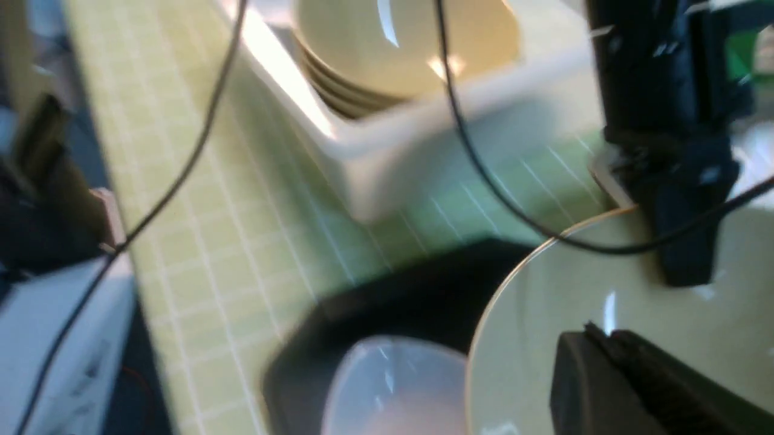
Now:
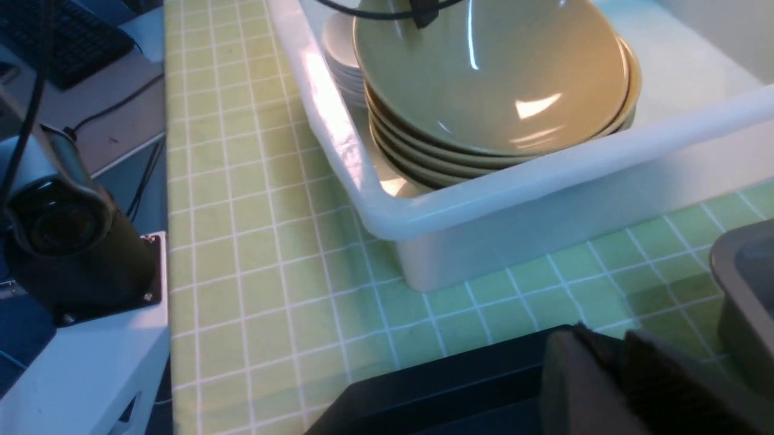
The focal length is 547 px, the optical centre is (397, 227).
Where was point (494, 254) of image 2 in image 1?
[424, 183]
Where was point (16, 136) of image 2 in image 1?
moved
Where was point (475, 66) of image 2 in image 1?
[392, 25]
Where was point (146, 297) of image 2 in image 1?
[102, 247]
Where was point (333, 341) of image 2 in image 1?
[292, 267]
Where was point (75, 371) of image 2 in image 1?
[37, 325]
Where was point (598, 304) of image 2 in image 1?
[507, 218]
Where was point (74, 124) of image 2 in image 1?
out of view
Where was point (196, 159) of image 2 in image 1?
[126, 121]
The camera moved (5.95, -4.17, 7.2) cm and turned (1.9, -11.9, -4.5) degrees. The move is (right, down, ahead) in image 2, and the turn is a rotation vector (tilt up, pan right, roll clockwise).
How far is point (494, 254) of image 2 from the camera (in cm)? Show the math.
In image 1: (424, 183)
Lens distortion: small
Without the rotation = (424, 183) rotated by (-1.9, 11.9, 4.5) degrees = (543, 207)
Disparity in x = 543 - 494 = 49 px
Pixels from centre = 543 - 397 = 146 px
Depth = (focal length × move right - pixels from centre × move ahead) / disparity = (547 × 5.95 - 146 × 7.2) / 49 = (3254.65 - 1051.2) / 49 = 2203.45 / 49 = 45.0 cm
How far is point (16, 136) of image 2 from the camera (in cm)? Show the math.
In image 1: it moved, so can't triangulate
Depth ≈ 37.4 cm
